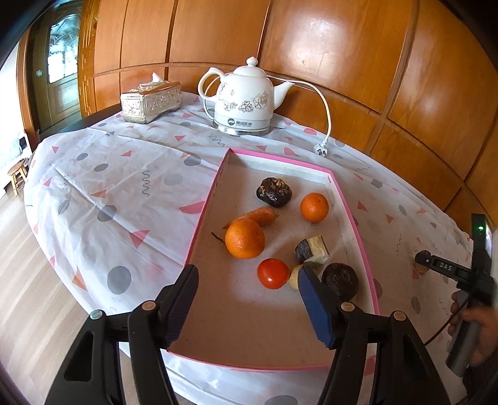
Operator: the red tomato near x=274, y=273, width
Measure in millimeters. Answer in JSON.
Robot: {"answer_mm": 30}
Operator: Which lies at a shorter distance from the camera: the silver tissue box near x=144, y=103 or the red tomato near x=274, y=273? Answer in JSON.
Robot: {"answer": "red tomato"}
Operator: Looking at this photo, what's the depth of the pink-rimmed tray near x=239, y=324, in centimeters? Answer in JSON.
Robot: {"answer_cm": 15.0}
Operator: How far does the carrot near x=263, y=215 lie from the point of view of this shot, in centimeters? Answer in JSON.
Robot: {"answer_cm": 22.1}
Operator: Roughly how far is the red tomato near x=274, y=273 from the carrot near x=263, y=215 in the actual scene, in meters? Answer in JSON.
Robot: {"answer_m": 0.076}
